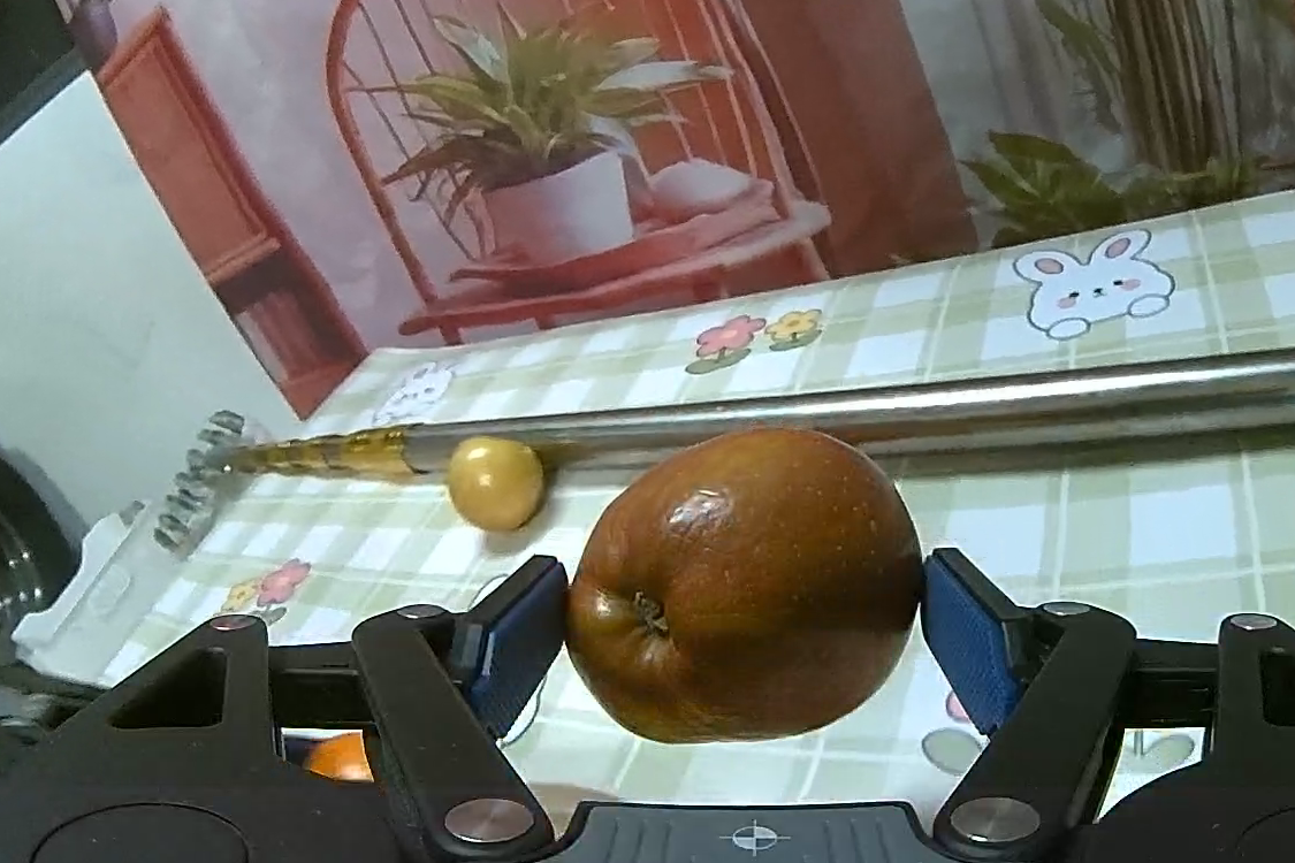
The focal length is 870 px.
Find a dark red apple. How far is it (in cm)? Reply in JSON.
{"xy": [744, 617], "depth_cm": 12.0}
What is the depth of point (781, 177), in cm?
68.0
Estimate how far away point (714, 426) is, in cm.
37.2
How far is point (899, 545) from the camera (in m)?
0.133
